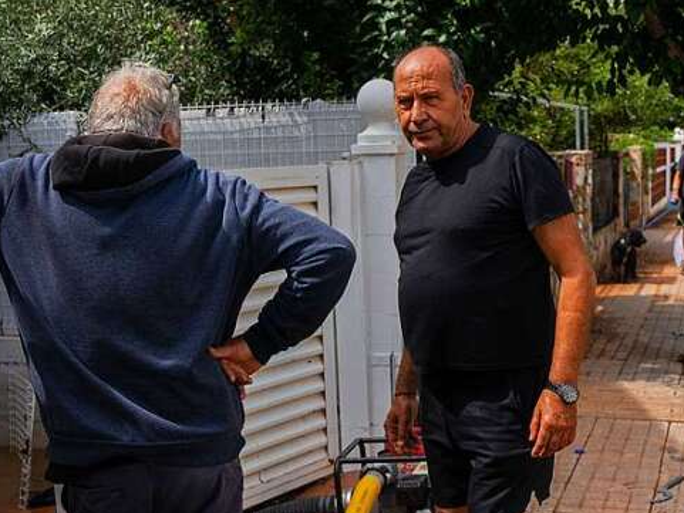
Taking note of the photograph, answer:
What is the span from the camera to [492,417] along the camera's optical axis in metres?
3.51

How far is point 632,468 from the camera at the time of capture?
278 inches

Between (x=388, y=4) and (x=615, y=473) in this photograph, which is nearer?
(x=615, y=473)

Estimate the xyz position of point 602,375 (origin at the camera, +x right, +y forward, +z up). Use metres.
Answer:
(2.19, 9.97, -1.00)

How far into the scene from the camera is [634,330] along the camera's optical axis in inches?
478

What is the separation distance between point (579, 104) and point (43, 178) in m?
15.2

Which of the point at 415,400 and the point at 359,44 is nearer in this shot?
the point at 415,400

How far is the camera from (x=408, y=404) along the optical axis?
4067 millimetres

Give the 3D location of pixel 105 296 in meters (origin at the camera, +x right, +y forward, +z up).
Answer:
(-0.56, 2.87, -0.10)

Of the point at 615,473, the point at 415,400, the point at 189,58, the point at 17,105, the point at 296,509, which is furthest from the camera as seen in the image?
the point at 189,58

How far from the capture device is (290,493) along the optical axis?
6.52m

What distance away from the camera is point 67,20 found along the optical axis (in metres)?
9.38

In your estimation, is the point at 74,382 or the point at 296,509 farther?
the point at 296,509

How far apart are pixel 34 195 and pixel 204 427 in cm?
70

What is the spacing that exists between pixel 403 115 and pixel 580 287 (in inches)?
28.8

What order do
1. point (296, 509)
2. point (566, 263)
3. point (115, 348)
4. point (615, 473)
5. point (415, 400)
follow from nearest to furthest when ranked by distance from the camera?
point (115, 348) < point (566, 263) < point (415, 400) < point (296, 509) < point (615, 473)

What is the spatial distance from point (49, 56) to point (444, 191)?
18.8 ft

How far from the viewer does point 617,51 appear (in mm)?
10002

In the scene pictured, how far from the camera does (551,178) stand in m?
3.45

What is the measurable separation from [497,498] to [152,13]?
23.6 ft

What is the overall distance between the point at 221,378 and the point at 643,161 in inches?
860

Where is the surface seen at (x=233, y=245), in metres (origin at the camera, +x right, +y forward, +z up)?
(-0.26, 2.95, 0.03)

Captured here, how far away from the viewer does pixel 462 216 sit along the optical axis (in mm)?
3496
